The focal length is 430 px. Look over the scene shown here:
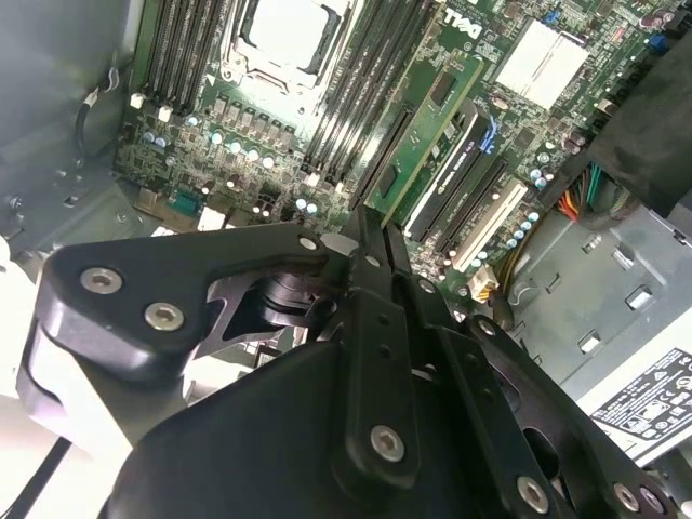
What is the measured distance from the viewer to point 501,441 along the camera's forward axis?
0.075m

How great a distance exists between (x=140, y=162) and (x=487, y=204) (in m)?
0.277

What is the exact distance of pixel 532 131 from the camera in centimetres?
30.8

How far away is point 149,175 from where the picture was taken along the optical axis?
34.3cm

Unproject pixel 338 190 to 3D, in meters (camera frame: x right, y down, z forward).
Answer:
(-0.004, -0.049, 0.321)

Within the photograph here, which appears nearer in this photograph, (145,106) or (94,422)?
(94,422)

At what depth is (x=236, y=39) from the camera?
28.0cm

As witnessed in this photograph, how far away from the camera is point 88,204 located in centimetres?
26.7

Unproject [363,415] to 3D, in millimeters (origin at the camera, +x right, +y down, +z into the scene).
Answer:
(3, 25, 67)

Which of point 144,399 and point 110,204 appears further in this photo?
point 110,204

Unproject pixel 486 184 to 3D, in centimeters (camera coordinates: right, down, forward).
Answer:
(10.6, -5.4, 32.1)

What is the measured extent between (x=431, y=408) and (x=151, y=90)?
30.3 cm

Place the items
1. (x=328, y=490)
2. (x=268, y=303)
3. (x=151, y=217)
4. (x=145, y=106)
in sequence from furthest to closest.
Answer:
(x=151, y=217) → (x=145, y=106) → (x=268, y=303) → (x=328, y=490)

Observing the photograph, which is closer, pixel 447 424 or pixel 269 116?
pixel 447 424

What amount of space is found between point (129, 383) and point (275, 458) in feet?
0.091

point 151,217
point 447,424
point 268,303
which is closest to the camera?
point 447,424

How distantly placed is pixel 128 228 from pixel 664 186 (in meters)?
0.326

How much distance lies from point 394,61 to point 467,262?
16.6cm

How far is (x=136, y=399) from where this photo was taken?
6.9cm

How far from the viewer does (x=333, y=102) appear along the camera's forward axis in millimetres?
302

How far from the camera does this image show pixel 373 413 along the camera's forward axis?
69 mm

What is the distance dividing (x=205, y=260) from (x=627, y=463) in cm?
9.9

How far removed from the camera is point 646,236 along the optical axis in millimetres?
247
